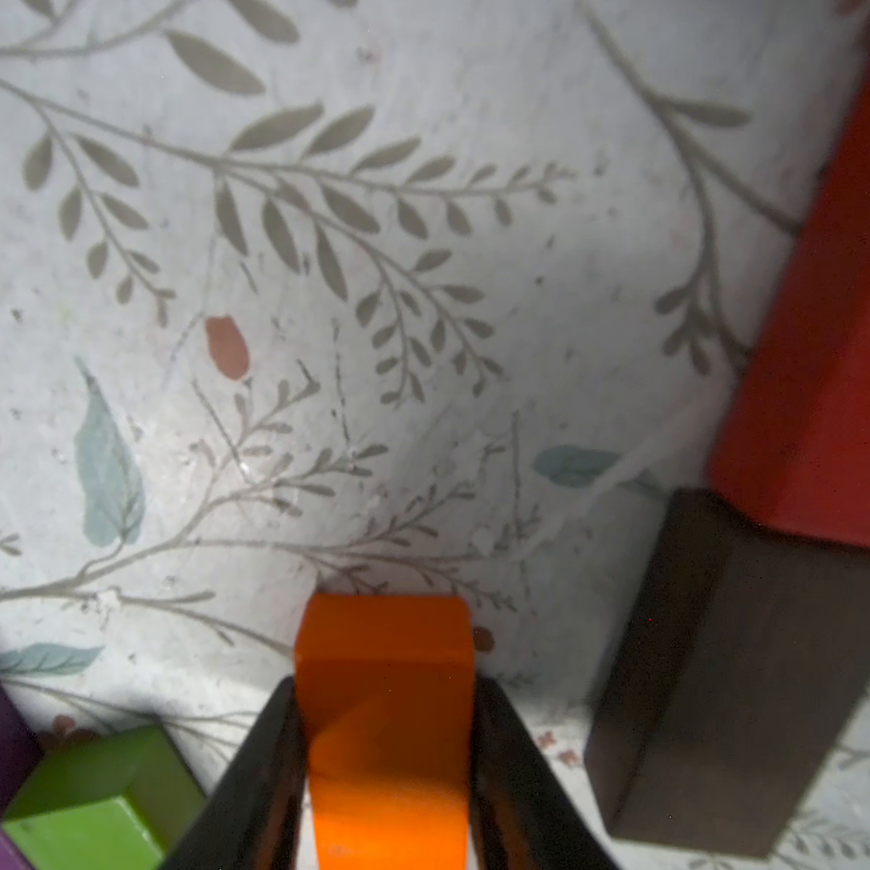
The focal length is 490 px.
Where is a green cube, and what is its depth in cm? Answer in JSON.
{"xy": [107, 805], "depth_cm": 9.2}
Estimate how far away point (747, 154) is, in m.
0.063
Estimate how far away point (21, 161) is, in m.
0.068
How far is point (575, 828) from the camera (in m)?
0.061
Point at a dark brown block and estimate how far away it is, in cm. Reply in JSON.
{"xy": [765, 623], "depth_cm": 7.0}
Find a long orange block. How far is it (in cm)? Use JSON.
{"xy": [383, 654], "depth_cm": 7.8}
